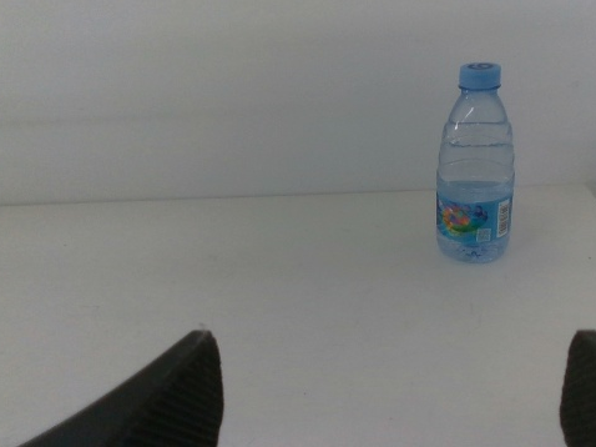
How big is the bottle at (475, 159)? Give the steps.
Physical size ~ 16.9 cm
Endpoints: (475, 63), (475, 261)
Size in pixels = 261 - 63 = 198 px
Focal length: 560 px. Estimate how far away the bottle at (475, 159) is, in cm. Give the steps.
Depth = focal length * physical size / size in pixels = 560 * 16.9 / 198 = 47.8 cm
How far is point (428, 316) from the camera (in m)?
0.438
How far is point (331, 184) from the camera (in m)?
0.662
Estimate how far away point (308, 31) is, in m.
0.581
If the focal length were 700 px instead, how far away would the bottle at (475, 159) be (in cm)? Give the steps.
Depth = focal length * physical size / size in pixels = 700 * 16.9 / 198 = 59.7 cm
